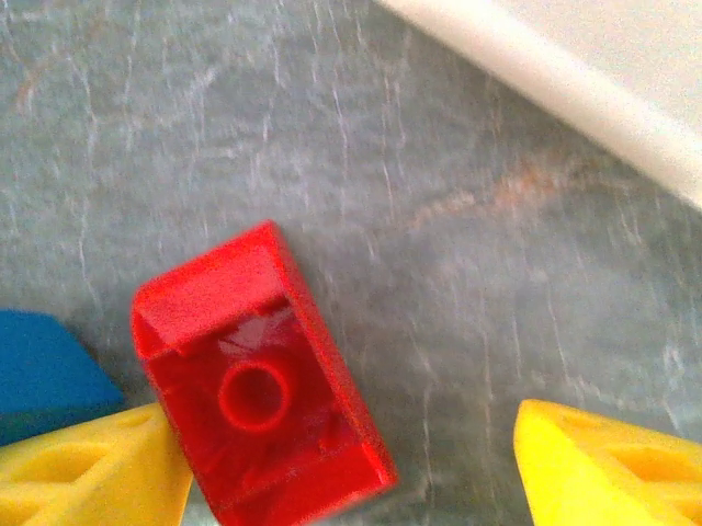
Q1. From the camera's perspective, is 'to the left of the blue lego at [55, 388]' a wrong description of where the red lego at [283, 446] is?
A1. yes

Q2. Suppose something hits the red lego at [283, 446] on the side opposite the blue lego at [55, 388]. Does the red lego at [283, 446] move left or right in the image?
A2. left

